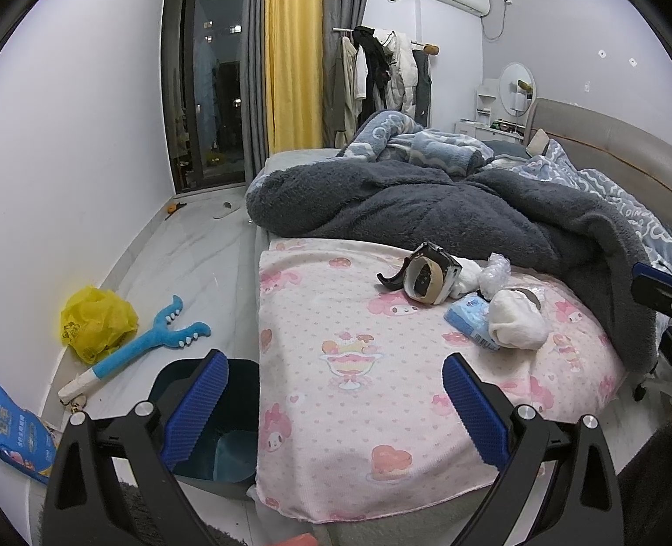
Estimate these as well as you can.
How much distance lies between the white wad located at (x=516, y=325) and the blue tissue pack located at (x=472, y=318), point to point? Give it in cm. 5.6
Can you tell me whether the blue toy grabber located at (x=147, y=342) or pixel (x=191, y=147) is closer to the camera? blue toy grabber located at (x=147, y=342)
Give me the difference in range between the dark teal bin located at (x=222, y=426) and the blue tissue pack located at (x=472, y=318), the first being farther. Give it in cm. 29.1
